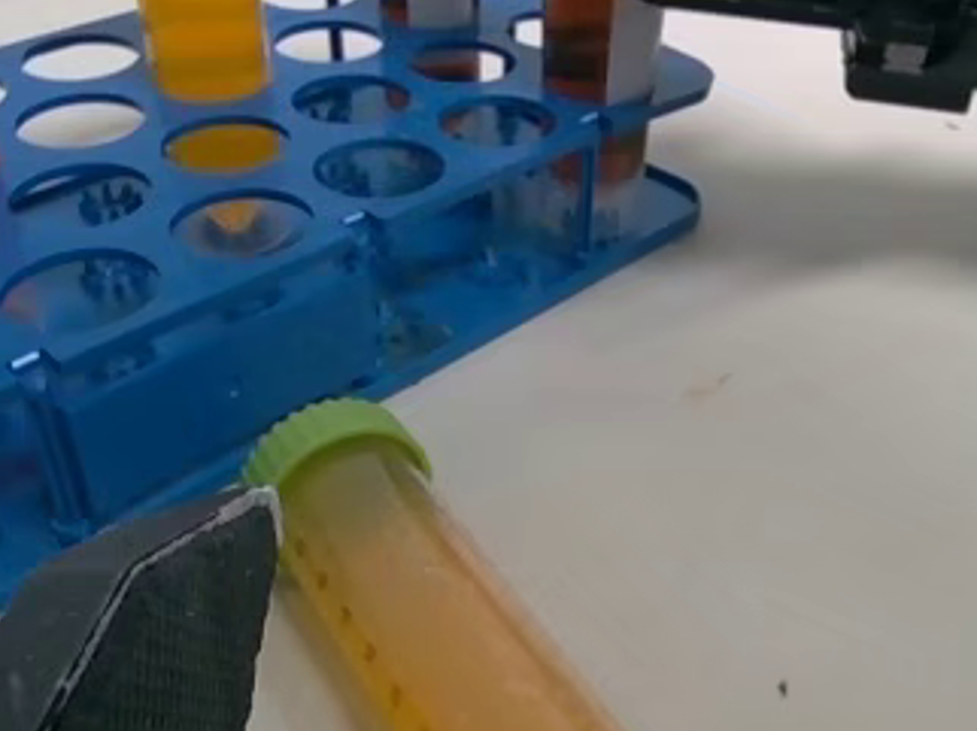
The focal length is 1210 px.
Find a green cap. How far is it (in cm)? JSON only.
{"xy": [329, 435], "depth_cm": 21.1}
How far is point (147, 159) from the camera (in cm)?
26.1
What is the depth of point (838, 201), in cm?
34.1
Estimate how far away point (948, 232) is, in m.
0.326
